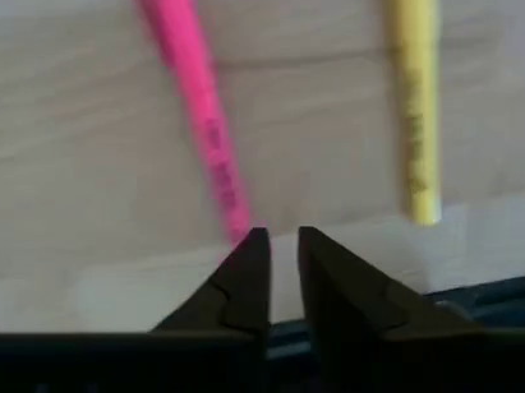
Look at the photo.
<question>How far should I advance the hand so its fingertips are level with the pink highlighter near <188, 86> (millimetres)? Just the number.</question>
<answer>44</answer>
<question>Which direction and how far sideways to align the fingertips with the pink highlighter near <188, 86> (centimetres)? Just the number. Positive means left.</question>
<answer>2.8</answer>
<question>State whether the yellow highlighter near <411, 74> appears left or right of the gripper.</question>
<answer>right</answer>
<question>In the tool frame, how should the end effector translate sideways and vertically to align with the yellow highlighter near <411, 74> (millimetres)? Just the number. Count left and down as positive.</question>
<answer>(-49, -37)</answer>
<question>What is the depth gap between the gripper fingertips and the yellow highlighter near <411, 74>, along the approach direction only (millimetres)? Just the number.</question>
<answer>50</answer>
